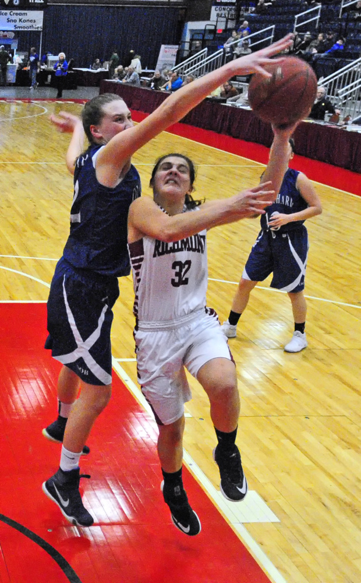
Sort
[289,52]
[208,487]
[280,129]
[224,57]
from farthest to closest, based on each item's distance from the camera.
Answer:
[224,57] → [289,52] → [208,487] → [280,129]

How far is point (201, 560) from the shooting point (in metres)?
3.17

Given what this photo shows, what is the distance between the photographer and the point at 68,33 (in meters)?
31.6

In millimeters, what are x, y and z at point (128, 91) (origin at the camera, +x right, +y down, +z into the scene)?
(-1582, -6139, 22109)

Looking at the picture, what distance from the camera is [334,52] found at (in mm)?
18969

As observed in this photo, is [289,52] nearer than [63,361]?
No

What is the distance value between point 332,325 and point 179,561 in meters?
3.55

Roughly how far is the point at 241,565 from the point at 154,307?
47.3 inches

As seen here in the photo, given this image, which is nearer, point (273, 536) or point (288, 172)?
point (273, 536)

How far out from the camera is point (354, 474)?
13.2ft

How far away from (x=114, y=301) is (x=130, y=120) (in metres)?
0.81

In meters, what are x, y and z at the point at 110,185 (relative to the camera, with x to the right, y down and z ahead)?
(-0.29, -0.44, 3.01)

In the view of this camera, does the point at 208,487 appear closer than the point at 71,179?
Yes

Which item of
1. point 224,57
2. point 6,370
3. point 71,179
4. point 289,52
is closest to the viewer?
point 6,370

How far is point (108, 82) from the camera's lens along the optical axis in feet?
78.4

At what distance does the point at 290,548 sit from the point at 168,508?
618 mm

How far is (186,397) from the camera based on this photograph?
3141 millimetres

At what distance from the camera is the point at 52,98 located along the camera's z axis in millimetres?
24422

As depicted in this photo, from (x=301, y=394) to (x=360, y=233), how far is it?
5.00 metres

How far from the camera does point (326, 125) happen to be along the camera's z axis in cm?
1412

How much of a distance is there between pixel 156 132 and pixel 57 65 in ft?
81.0

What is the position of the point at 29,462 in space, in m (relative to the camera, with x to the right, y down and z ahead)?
(-0.80, 0.90, 3.80)

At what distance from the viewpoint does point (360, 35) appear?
19250mm
